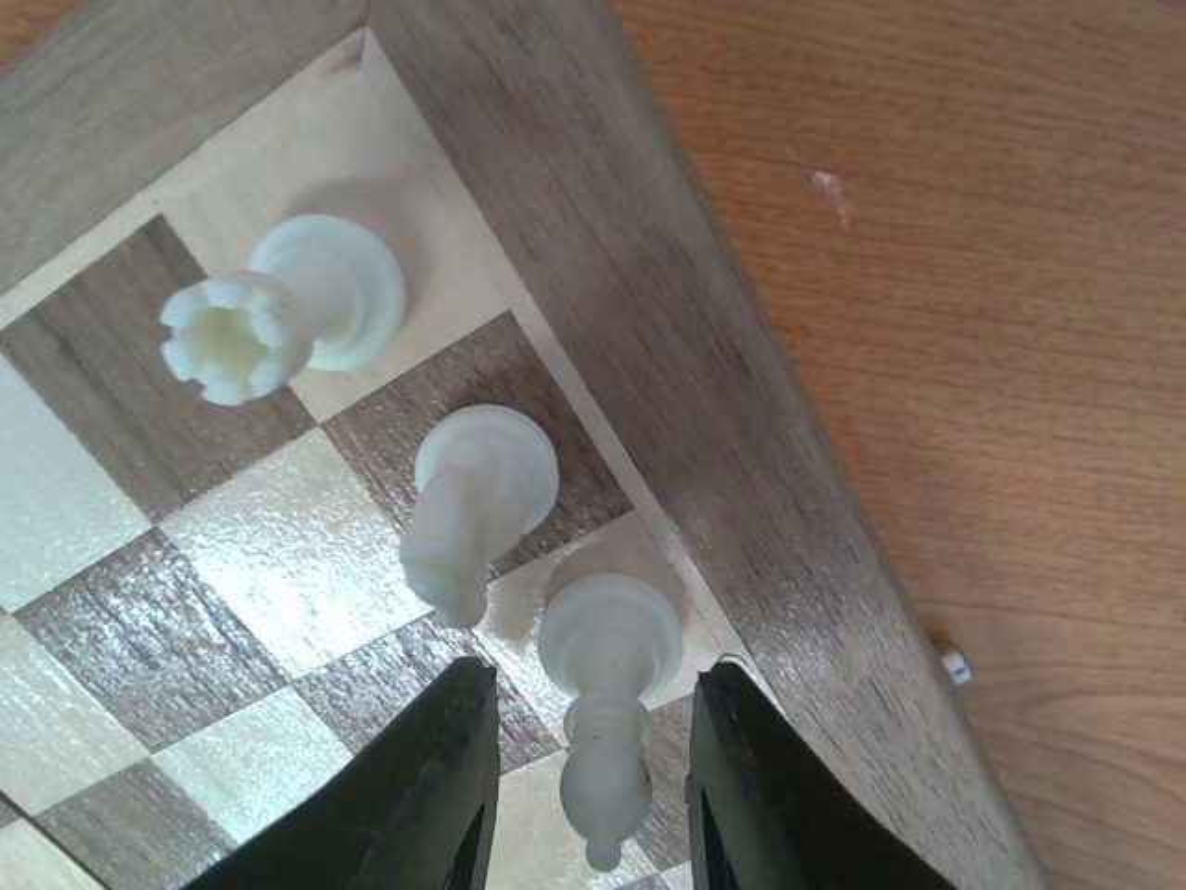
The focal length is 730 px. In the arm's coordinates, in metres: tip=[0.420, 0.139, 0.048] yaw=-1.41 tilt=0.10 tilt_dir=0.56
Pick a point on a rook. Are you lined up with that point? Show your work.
Rook: at (278, 316)
Where the gripper would land: (601, 701)
Offset right in the picture ≈ -0.027 m
Offset up in the picture ≈ 0.054 m
Picture right, in the arm's axes = (cos(yaw), sin(yaw)) = (cos(-1.41), sin(-1.41)) = (0.160, -0.987)
Picture up, in the arm's axes = (-sin(yaw), cos(yaw)) = (0.987, 0.160)
Move = offset right × picture right + offset up × picture up = -0.027 × (0.160, -0.987) + 0.054 × (0.987, 0.160) = (0.049, 0.035) m
New position = tip + move = (0.420, 0.139) + (0.049, 0.035) = (0.469, 0.174) m
Length of the move = √(0.049² + 0.035²) = 0.060 m
Lined up (within 0.02 m)? 0.060 ≥ 0.02, so no
